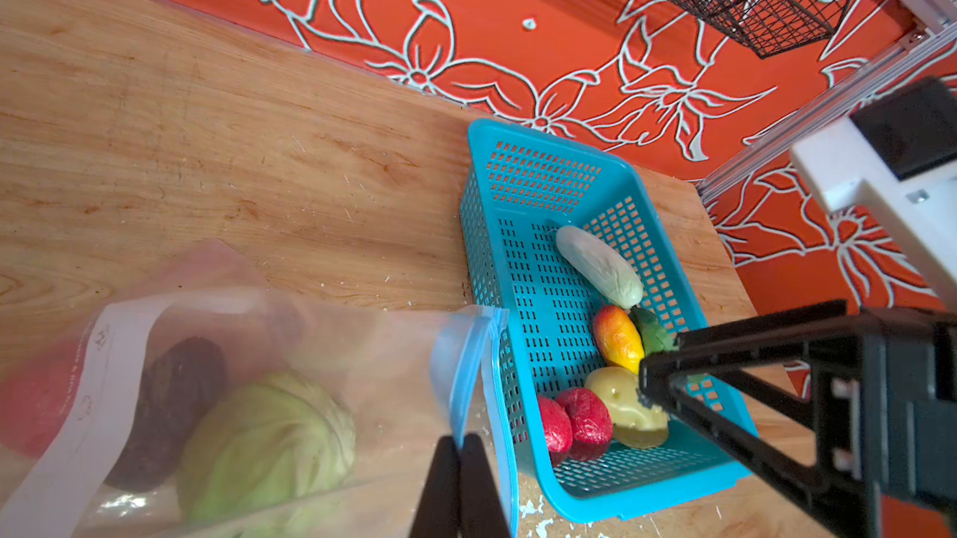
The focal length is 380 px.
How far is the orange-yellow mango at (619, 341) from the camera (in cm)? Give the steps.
Physical size: about 4.8 cm
Endpoints: (600, 352), (638, 332)
Size in the image = sqrt((638 - 600)^2 + (352 - 332)^2) = 43 px
Distance = focal length * physical size / size in the image = 380 * 4.8 / 43 = 42.4 cm
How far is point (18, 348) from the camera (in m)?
0.254
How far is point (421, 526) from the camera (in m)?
0.067
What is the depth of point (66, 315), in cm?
27.3
